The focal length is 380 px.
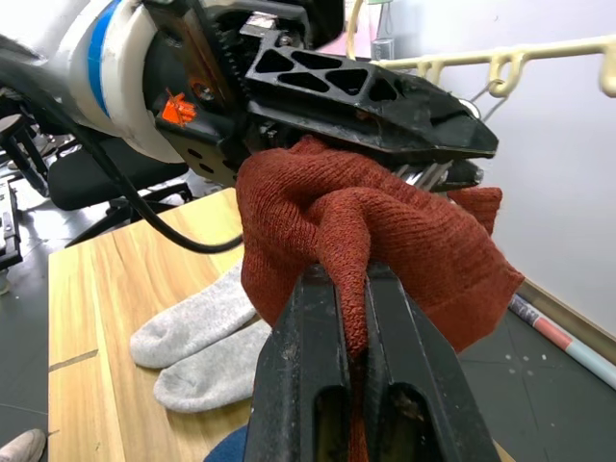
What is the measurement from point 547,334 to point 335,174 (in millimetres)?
1225

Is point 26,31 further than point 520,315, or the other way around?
point 520,315

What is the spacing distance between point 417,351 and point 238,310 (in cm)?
35.3

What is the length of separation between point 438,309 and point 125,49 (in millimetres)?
131

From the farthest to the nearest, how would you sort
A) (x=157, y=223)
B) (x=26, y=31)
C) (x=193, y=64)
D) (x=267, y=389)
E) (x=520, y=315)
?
(x=520, y=315) → (x=157, y=223) → (x=26, y=31) → (x=193, y=64) → (x=267, y=389)

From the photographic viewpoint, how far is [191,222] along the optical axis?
1.871 feet

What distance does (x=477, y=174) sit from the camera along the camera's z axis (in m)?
0.12

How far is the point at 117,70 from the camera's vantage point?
0.414ft

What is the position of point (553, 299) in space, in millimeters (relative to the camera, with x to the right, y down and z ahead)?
(711, 197, 1089)

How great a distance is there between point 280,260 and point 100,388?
336 millimetres

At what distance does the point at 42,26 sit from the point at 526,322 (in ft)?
4.24

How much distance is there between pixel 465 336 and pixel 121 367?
34.9 centimetres

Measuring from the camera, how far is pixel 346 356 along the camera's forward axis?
63mm

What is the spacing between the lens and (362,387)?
7.0 centimetres

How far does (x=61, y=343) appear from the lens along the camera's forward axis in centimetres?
40.0

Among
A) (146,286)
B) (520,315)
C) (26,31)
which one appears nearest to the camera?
(26,31)

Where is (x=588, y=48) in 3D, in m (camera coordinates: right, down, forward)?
(0.078, -0.051, 0.104)

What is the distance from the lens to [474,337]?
0.423 ft

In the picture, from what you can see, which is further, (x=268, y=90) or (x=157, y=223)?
(x=157, y=223)

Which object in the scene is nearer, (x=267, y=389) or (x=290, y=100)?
(x=267, y=389)

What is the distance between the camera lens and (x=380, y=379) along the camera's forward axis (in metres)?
0.06

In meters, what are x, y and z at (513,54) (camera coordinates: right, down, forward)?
(0.067, -0.058, 0.122)

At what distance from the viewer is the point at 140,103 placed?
5.38 inches
